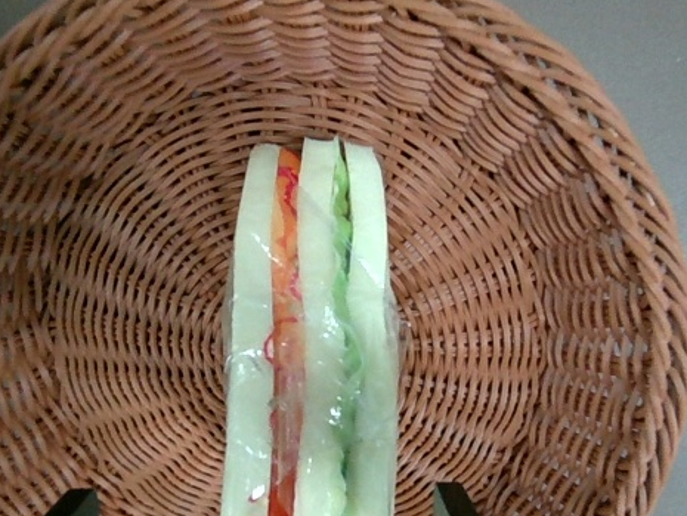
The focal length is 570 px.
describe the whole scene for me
A brown woven basket fills most of the view, seen from above on a grey surface. Inside it is a sandwich in clear plastic wrap, with pale bread and layers of orange-red and green filling. Two dark gripper tips show at the bottom edge.

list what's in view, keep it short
wicker basket, wrapped sandwich, gripper tips, grey surface

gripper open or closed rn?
Open, fingers apart

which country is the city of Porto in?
Portugal

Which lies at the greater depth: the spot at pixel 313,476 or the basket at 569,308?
the basket at 569,308

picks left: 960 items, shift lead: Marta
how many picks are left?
There are 960 items left to pick.

